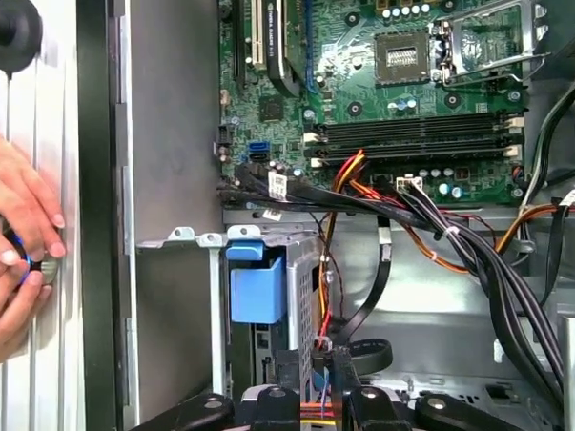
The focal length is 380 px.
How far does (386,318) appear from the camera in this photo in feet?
1.046

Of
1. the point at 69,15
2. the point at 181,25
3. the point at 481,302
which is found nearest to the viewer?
the point at 181,25

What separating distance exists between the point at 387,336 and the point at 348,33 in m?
0.254

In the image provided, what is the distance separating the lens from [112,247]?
187 millimetres

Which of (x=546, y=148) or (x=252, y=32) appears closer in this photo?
(x=546, y=148)

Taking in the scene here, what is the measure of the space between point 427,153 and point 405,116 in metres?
0.042

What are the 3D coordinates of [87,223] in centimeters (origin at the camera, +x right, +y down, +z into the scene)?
(-10.0, 0.4, 18.8)

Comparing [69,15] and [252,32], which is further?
[69,15]

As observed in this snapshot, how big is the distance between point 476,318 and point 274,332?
0.196 m

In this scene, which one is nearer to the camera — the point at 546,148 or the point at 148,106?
the point at 148,106

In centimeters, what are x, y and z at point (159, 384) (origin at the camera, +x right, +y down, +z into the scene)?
(-8.1, 10.7, 23.8)

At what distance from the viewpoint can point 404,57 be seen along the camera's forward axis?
0.298 m

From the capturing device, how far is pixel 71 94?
1.331ft

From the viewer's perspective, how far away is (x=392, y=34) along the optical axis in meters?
0.300

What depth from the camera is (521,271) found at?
10.43 inches

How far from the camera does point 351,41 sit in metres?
0.309

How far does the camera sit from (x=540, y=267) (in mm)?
257

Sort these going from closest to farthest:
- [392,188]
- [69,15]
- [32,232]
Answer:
[392,188]
[32,232]
[69,15]

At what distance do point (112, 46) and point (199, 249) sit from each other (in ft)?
0.539

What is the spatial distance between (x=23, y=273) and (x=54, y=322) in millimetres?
71

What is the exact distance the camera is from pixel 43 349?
41.3 cm

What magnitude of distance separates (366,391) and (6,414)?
0.494 m

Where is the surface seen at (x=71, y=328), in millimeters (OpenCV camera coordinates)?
(-232, 122, 405)
